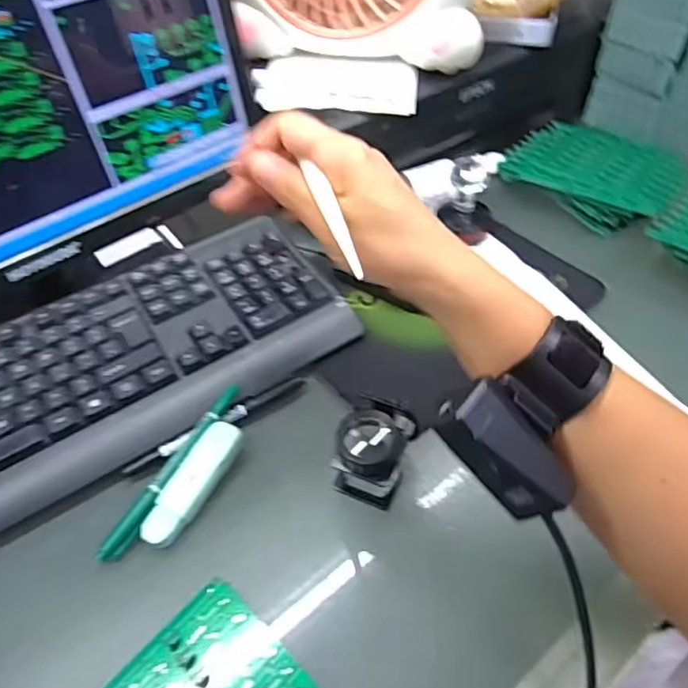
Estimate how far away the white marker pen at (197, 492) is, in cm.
39.3
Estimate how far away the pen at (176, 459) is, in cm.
40.4
